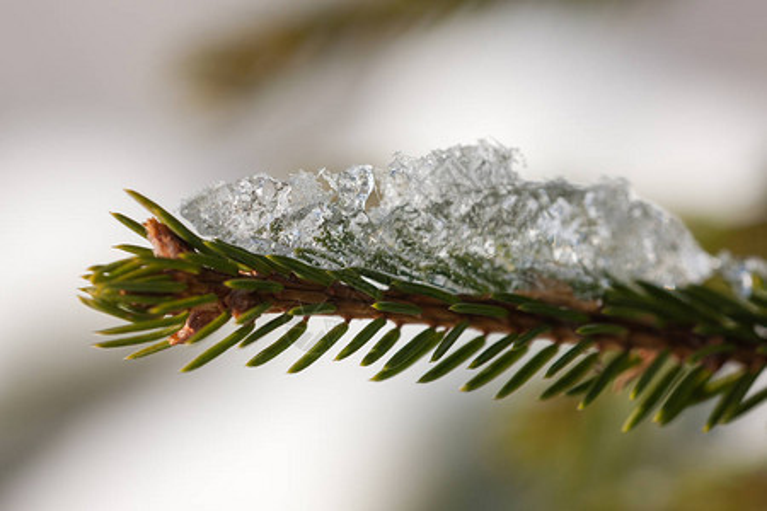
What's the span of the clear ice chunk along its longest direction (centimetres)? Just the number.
8.0
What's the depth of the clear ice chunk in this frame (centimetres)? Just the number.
18.4
